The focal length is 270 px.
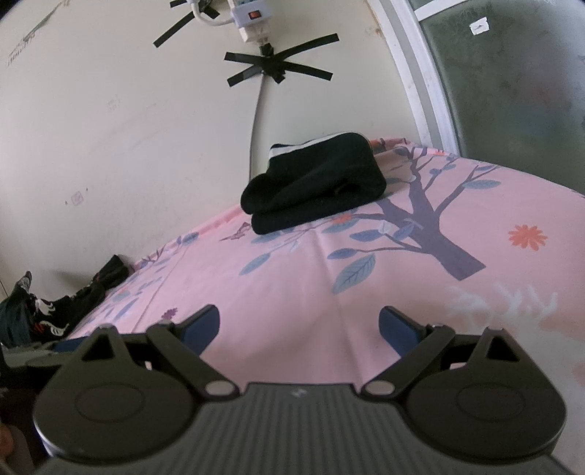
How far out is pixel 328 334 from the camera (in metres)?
0.204

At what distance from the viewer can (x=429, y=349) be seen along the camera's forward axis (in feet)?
0.240

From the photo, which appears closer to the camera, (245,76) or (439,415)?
(439,415)

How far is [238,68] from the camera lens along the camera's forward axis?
528mm

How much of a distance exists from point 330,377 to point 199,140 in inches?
23.03

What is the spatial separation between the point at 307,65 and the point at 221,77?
208mm

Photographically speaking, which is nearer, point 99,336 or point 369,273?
point 99,336

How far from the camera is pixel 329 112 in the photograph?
618mm

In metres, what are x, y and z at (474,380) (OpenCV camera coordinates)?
(0.044, 0.033, 0.053)

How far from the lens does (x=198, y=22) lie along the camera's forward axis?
0.450 metres

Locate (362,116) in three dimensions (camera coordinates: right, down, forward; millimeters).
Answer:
(162, -344, 641)

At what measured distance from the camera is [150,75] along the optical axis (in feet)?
1.549

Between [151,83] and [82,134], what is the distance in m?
0.216

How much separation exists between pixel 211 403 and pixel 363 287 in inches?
7.70

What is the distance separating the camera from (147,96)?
49.2cm

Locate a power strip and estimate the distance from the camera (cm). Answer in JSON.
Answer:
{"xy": [252, 20], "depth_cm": 45.3}

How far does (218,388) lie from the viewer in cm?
5.6

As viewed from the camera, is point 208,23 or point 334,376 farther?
point 208,23
